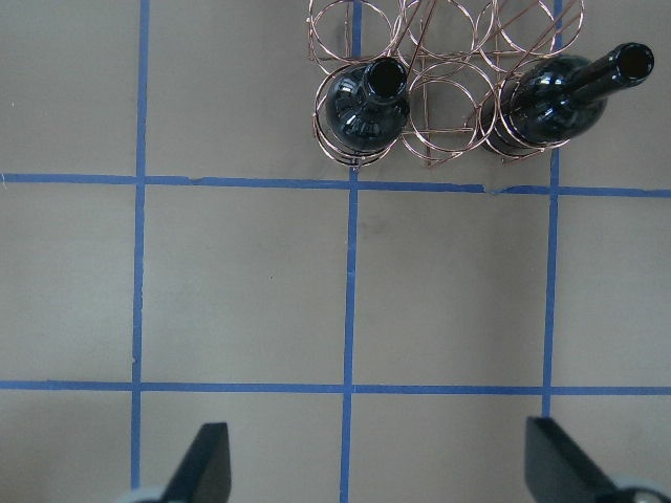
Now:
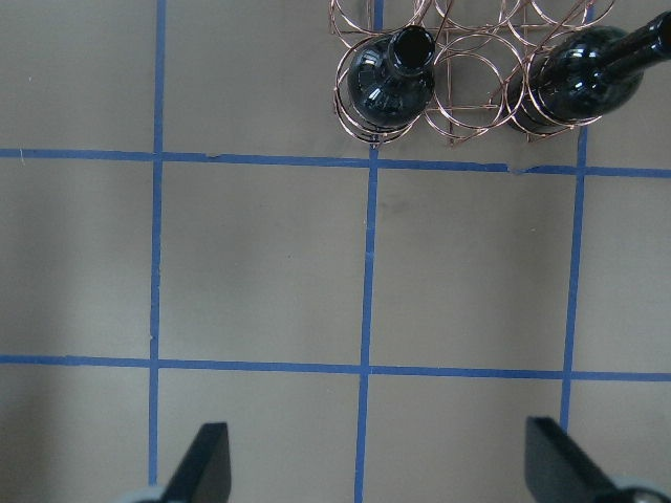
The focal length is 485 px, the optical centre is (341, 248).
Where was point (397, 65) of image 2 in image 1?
[371, 94]
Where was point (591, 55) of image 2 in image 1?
[557, 82]
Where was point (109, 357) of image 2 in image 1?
[91, 382]
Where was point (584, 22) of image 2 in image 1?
[552, 50]
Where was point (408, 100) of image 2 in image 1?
[384, 125]
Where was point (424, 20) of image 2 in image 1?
[399, 48]
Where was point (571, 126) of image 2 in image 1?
[542, 149]
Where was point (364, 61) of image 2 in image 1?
[341, 88]
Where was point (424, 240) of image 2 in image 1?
[404, 259]
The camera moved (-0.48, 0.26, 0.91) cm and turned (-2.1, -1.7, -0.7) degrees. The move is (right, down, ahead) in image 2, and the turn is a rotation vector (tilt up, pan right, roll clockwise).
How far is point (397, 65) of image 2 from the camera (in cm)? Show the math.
Match in image 1: (371, 94)
Lens distortion: small
Corrected for the turn = (371, 94) rotated by (2.1, 1.7, 0.7) degrees = (388, 74)
Parallax in x = 388 − 397 = -9 px, too small to triangulate
Estimated depth ≈ 29.6 cm
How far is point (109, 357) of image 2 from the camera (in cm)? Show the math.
Match in image 1: (91, 382)
Lens distortion: small
Corrected for the turn = (91, 382) rotated by (2.1, 1.7, 0.7) degrees = (110, 358)
Parallax in x = 110 − 109 = 1 px, too small to triangulate
Estimated depth ≈ 56.0 cm
